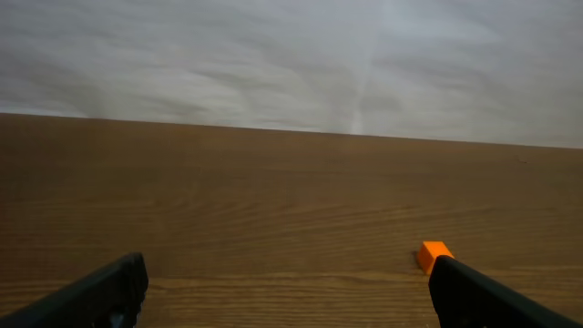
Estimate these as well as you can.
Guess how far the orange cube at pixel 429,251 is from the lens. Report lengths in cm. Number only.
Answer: 33.3
